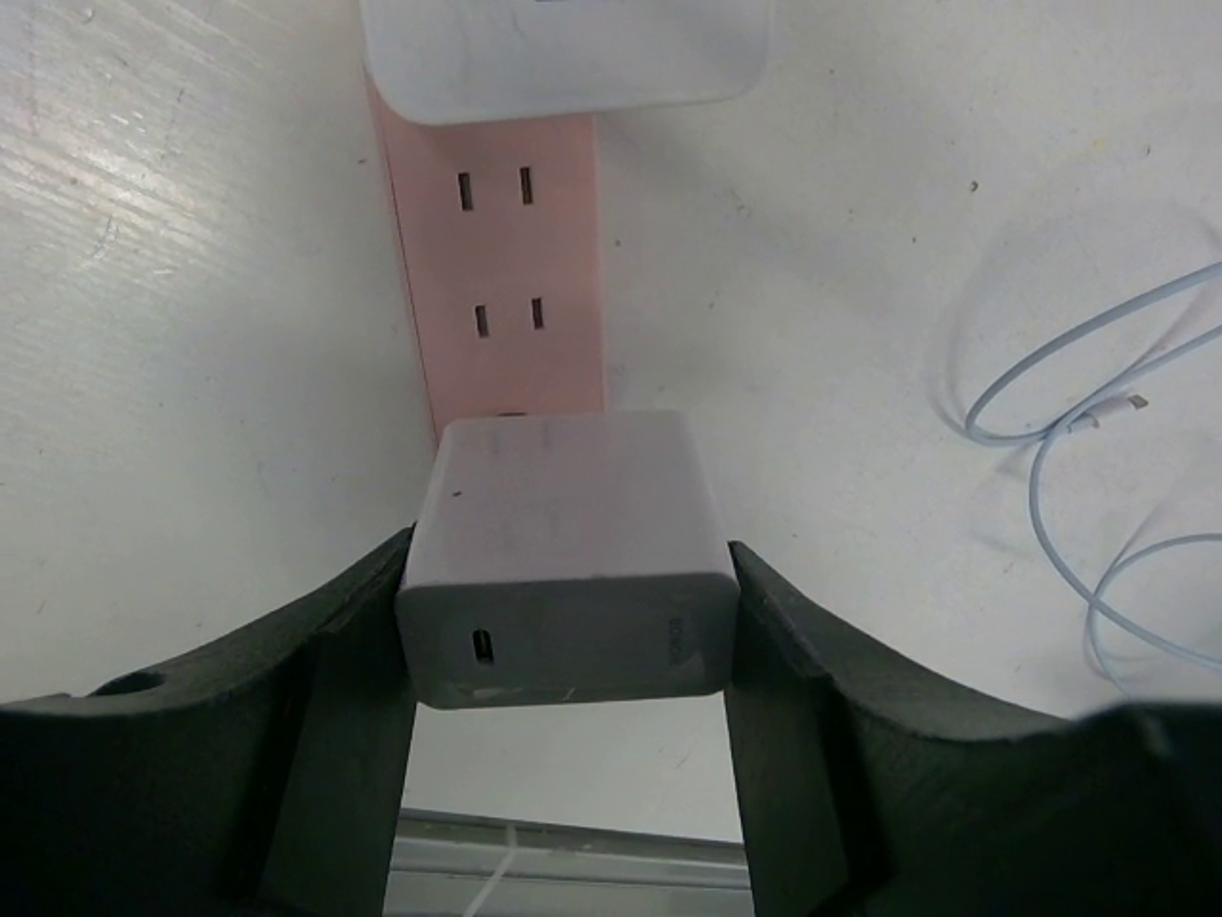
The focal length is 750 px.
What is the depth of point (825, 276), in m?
0.219
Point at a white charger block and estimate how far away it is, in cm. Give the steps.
Pixel: (569, 577)
Edge pixels: (407, 566), (727, 551)
Apparent size = √((727 - 407)² + (566 - 551)²) = 320 px
True size ≈ 5.1 cm
Distance from the camera = focal length · true size / apparent size = 750 · 5.1 / 320 = 12.0 cm
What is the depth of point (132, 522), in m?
0.192
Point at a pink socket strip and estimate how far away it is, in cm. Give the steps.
Pixel: (493, 199)
Edge pixels: (403, 260), (596, 230)
Apparent size = √((596 - 403)² + (260 - 230)²) = 195 px
True size ≈ 4.2 cm
Distance from the camera = focal length · true size / apparent size = 750 · 4.2 / 195 = 16.2 cm
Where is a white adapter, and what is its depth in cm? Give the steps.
Pixel: (451, 62)
Edge pixels: (367, 62), (764, 62)
Apparent size = 764 - 367 = 397 px
True size ≈ 5.3 cm
Distance from the camera = focal length · true size / apparent size = 750 · 5.3 / 397 = 10.0 cm
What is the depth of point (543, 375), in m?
0.176
